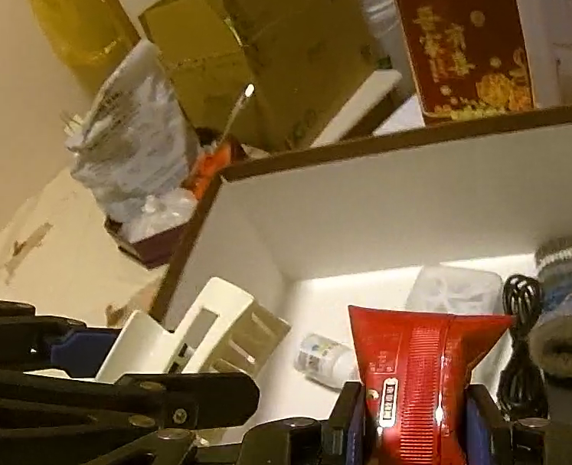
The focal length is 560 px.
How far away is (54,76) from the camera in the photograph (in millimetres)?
1498

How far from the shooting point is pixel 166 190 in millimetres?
1096

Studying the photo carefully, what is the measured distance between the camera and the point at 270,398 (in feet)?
1.228

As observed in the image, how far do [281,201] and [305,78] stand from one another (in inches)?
33.71

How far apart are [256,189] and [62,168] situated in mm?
1406

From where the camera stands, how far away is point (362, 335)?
0.143m

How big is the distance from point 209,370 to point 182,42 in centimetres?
102.0

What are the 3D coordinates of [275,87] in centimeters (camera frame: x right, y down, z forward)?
(-2.8, -28.6, 112.1)

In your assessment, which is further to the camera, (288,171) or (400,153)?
(288,171)

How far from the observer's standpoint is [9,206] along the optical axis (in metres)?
1.527

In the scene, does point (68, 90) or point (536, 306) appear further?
point (68, 90)

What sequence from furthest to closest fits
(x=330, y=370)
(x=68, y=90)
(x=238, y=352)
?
(x=68, y=90)
(x=330, y=370)
(x=238, y=352)

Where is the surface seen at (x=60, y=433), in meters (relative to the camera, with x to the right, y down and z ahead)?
(-0.052, 0.043, 0.116)

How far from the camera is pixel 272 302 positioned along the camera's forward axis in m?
0.423

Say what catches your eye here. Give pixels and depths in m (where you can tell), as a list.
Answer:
- red foil snack packet [416, 382]: 0.128 m
- box [492, 191]: 0.332 m
- black cable [519, 344]

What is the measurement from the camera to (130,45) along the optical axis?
1.324 meters

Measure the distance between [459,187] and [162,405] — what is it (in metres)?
0.241

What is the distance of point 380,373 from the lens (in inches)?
5.25
